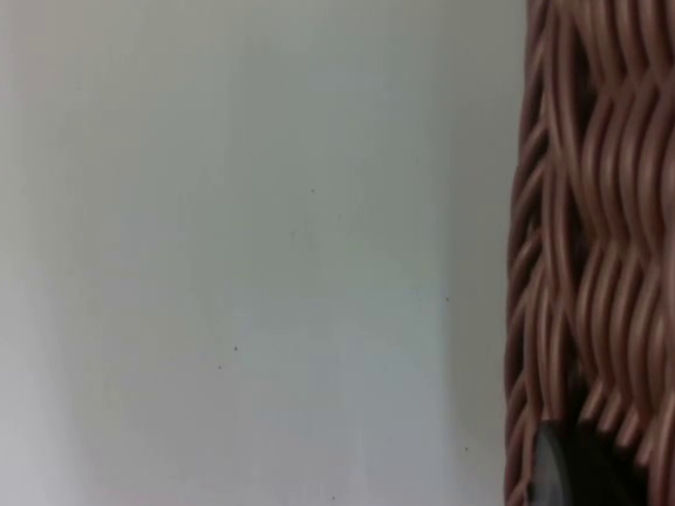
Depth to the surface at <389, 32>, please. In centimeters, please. 26
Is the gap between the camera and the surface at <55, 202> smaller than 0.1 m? no
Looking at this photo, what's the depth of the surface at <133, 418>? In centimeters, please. 23
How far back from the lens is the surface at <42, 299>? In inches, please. 9
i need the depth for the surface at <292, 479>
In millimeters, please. 251
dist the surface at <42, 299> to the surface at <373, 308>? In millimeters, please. 111
